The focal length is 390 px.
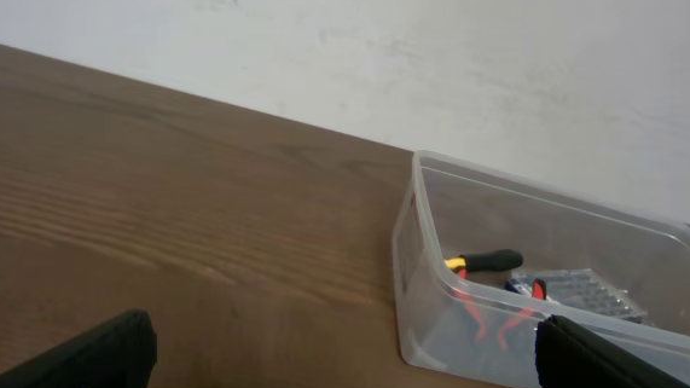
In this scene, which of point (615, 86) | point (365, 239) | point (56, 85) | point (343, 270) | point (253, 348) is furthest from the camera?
point (615, 86)

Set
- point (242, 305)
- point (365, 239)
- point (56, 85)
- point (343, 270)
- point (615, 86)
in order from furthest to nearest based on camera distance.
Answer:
point (615, 86) → point (56, 85) → point (365, 239) → point (343, 270) → point (242, 305)

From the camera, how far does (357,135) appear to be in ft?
2.01

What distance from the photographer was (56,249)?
0.967 ft

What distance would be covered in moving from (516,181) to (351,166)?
22.3cm

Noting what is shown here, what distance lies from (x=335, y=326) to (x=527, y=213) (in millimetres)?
233

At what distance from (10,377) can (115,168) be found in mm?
383

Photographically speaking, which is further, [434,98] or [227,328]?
[434,98]

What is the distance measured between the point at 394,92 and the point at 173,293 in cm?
41.3

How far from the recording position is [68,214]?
328 mm

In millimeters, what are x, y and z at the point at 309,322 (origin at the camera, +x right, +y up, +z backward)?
(-27, -99, -302)

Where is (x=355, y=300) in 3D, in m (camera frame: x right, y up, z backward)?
(0.009, -0.090, -0.333)

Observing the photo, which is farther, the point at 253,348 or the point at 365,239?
the point at 365,239

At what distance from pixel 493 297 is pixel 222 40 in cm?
49.5

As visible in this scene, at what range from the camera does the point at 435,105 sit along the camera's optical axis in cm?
58.3

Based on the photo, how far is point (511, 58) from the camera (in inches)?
21.47

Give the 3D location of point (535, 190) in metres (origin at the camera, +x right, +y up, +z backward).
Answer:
(0.188, 0.004, -0.384)

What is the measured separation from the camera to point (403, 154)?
2.023 ft

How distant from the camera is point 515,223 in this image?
16.06 inches

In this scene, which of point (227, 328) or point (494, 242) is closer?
point (227, 328)

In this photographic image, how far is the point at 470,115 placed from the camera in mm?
589

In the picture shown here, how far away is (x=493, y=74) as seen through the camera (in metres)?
0.56

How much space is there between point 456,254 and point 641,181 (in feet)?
1.41
